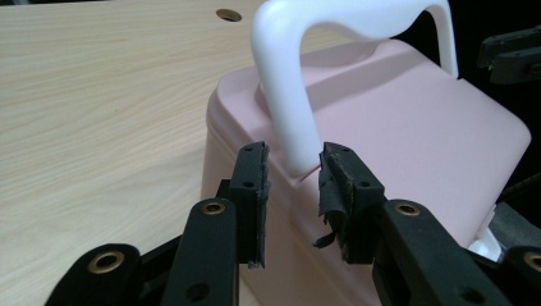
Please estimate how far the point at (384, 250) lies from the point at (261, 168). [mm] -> Around 43 millimeters
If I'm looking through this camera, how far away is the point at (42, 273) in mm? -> Around 201 millimeters
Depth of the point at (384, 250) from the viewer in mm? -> Around 71 millimeters
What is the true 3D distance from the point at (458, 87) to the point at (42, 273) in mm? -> Around 358 millimeters
